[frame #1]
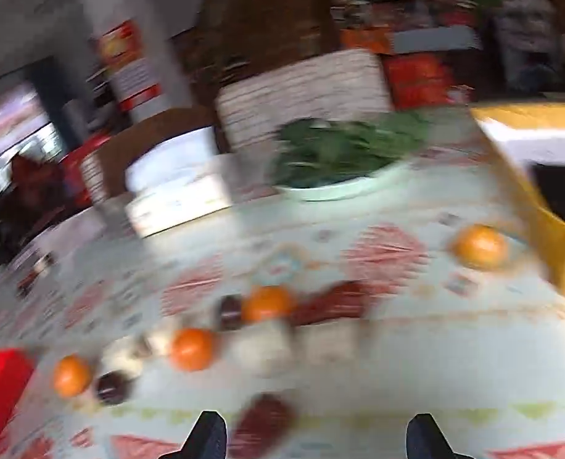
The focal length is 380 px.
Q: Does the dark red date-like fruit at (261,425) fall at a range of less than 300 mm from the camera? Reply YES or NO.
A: YES
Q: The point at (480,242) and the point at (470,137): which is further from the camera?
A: point at (470,137)
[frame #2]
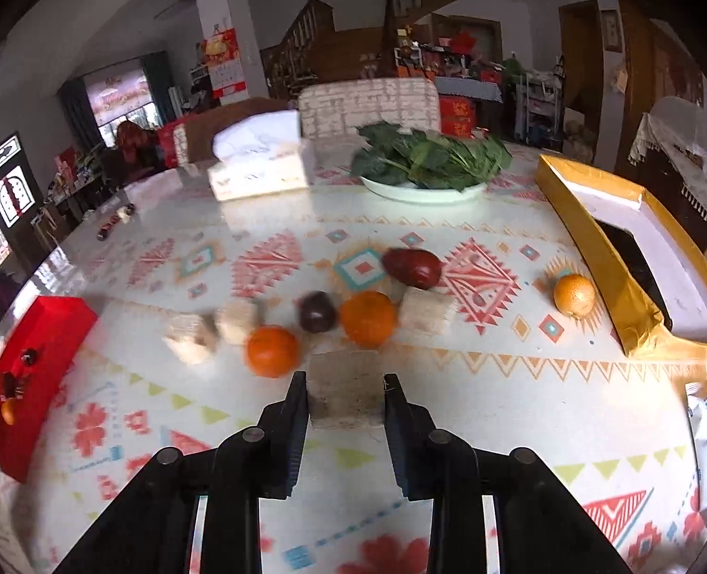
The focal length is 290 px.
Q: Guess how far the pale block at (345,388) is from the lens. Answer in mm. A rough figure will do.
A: 105
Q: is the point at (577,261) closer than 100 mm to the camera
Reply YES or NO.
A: NO
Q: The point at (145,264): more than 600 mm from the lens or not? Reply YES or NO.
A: NO
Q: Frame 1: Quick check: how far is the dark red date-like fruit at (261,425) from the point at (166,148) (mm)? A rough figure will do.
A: 423
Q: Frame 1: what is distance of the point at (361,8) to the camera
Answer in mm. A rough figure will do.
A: 2507
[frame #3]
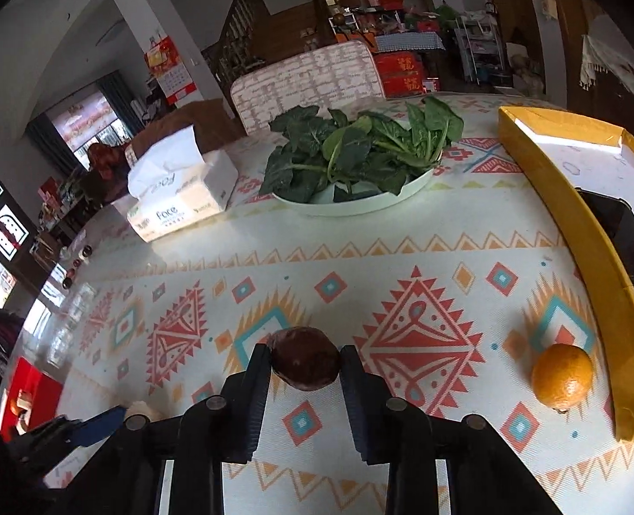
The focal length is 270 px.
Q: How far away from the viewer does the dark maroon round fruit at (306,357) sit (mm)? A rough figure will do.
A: 103
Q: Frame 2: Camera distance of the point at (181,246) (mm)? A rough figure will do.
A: 314
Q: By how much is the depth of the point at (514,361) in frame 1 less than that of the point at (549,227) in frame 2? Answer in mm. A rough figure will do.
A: 88
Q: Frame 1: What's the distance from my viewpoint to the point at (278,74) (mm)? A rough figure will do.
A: 919
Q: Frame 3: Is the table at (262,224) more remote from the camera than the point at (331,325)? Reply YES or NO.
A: YES
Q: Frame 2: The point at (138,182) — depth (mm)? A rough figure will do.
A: 728
